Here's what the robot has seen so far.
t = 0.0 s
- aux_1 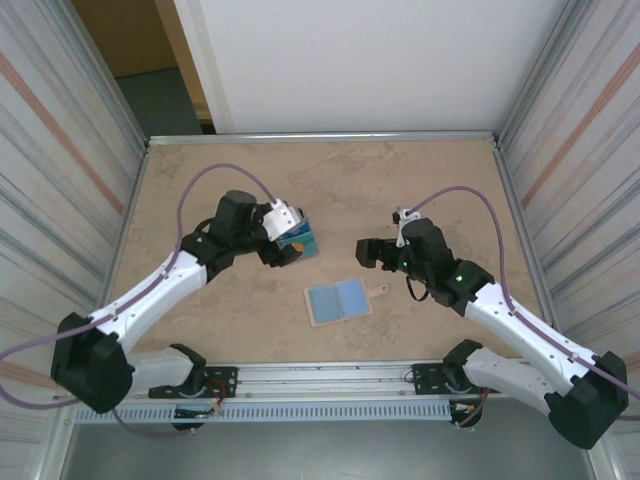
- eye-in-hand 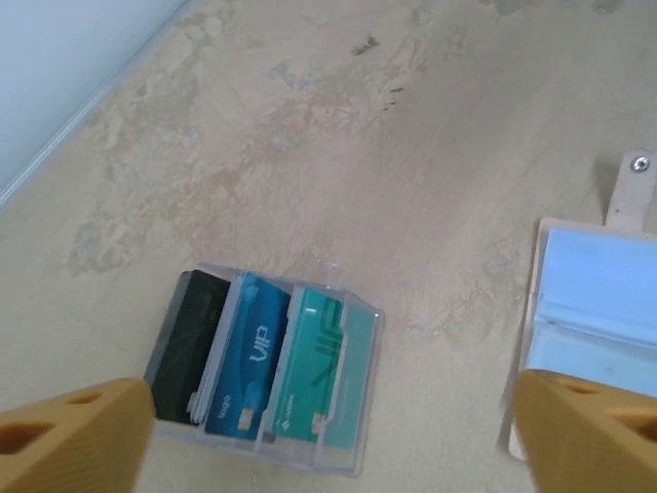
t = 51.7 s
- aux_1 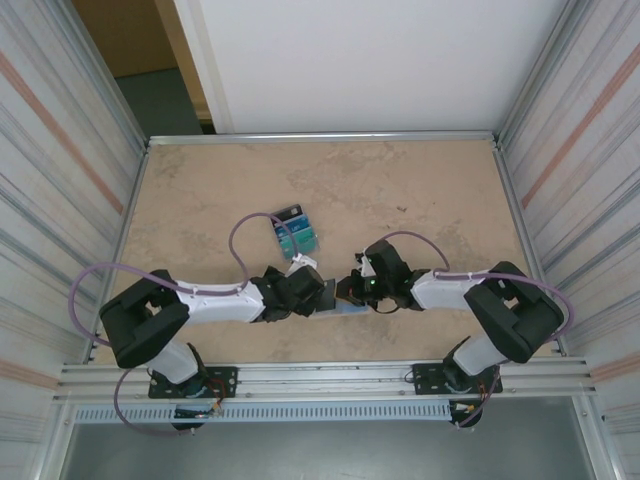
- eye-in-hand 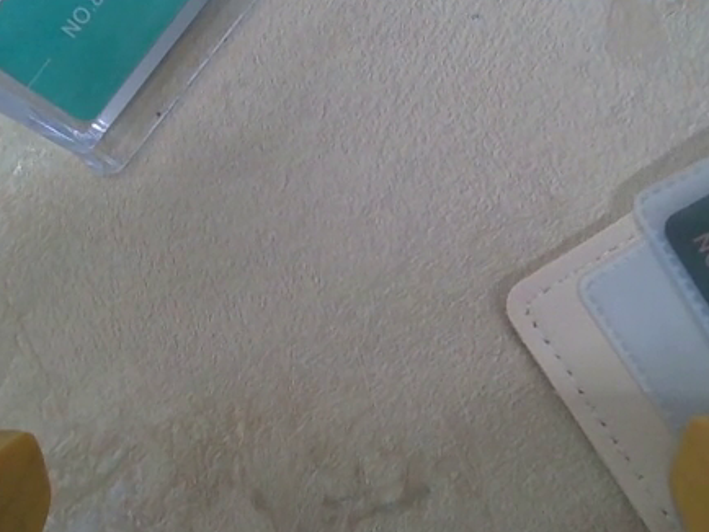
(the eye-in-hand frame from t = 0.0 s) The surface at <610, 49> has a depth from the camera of 0.340 meters.
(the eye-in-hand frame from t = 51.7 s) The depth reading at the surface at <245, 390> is 0.117 meters.
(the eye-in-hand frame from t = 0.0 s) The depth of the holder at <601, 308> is 0.248 meters.
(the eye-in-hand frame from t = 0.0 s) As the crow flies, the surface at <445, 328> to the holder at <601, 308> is 0.096 meters.
